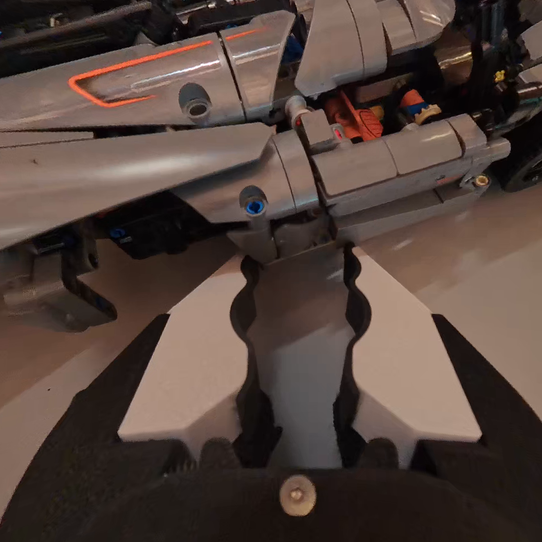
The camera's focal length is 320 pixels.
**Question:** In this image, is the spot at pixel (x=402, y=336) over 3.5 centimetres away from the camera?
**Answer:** Yep.

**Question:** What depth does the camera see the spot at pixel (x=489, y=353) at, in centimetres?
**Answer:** 14.0 centimetres.

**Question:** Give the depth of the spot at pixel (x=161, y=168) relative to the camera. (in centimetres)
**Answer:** 8.0 centimetres.

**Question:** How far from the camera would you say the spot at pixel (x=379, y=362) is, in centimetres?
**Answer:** 7.4 centimetres.

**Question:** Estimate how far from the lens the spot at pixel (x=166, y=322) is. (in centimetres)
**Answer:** 9.1 centimetres.

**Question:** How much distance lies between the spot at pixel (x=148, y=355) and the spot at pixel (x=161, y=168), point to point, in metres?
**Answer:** 0.046 metres.

